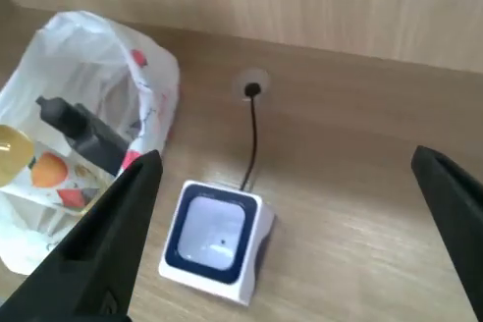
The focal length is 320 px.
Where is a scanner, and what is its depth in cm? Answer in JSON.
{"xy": [214, 236], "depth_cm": 33.5}
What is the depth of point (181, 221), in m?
0.345
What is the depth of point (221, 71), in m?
0.507
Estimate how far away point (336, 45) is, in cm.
45.9
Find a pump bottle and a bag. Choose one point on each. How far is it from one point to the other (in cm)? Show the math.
Pump bottle: pixel (84, 133), depth ≈ 37.9 cm
Bag: pixel (6, 236), depth ≈ 37.5 cm
Gap in the image plane ≈ 15.4 cm
Depth gap = 37.9 − 37.5 = 0.4 cm
Straight-line distance = √(gap in the image plane² + depth gap²) = √(15.4² + 0.4²) = 15.4 cm
